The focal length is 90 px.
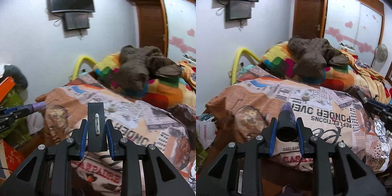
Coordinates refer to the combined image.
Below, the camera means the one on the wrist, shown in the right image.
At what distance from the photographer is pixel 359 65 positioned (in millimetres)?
735

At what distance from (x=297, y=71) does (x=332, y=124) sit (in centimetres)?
39.4

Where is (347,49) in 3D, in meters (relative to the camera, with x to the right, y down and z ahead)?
(1.089, -0.945, 1.441)

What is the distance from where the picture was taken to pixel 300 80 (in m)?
0.686

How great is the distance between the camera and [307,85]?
0.567 meters

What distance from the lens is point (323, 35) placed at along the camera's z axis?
1701 mm

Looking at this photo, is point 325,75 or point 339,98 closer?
point 339,98

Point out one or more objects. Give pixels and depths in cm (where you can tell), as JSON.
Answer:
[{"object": "brown cloth", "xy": [311, 60], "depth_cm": 51.3}, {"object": "white plastic bag", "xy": [205, 131]}, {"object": "colourful blanket", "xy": [281, 63], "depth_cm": 73.9}, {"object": "fan", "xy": [381, 53]}, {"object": "newspaper-print bedspread", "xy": [324, 108], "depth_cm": 44.2}, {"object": "round clear plastic lid", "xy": [306, 96]}]

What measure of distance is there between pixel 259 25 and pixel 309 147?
1.787 metres

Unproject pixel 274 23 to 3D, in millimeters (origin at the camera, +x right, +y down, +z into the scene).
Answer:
(-386, -1615, 1506)

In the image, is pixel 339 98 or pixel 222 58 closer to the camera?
pixel 339 98

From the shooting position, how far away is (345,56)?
637mm

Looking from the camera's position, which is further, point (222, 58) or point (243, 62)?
point (243, 62)

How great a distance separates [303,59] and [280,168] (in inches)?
31.75

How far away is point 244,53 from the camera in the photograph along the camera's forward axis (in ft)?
3.680

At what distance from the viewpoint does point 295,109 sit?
1.400ft

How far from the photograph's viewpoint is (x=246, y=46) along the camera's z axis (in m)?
1.119

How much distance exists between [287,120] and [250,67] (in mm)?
852
